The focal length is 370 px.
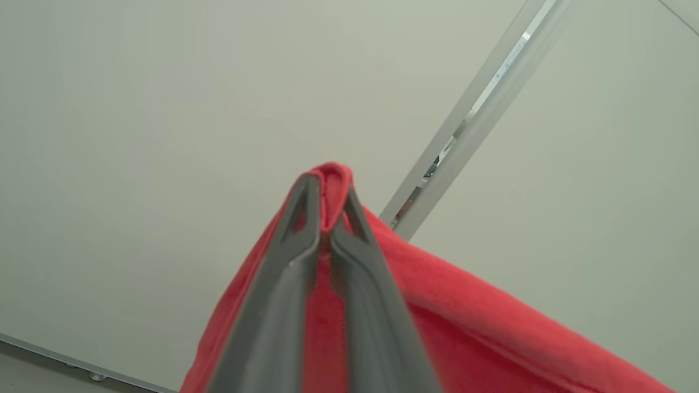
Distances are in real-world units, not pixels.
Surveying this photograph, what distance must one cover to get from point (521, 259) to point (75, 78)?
937 millimetres

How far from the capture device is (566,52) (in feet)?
2.129

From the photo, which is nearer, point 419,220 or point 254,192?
point 254,192

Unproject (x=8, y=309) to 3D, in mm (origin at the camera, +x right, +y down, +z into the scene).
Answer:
(-722, 246, 694)

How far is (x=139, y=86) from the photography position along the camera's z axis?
54.4cm

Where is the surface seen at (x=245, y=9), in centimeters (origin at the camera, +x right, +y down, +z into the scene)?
(-15.8, -28.8, 52.3)

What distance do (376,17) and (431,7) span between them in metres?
0.090

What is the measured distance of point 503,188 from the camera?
29.83 inches

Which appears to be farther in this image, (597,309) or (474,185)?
(597,309)

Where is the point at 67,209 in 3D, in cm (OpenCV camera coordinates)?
(-52.2, 2.7, 61.8)

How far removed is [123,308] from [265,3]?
0.681m

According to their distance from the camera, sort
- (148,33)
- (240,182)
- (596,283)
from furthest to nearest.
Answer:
(596,283) → (240,182) → (148,33)

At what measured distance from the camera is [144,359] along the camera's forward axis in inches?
31.89

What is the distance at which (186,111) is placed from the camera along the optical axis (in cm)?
57.8

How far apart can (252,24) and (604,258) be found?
2.996 feet

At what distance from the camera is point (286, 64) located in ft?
1.884

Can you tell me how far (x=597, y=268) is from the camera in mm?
901

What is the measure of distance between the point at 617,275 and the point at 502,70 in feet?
2.011

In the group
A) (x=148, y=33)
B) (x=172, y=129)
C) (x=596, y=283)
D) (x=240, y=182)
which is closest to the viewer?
(x=148, y=33)

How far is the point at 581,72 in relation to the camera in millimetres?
671

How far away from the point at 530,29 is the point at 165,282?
836 mm

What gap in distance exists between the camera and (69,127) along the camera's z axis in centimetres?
55.0

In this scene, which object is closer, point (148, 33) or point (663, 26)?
point (148, 33)
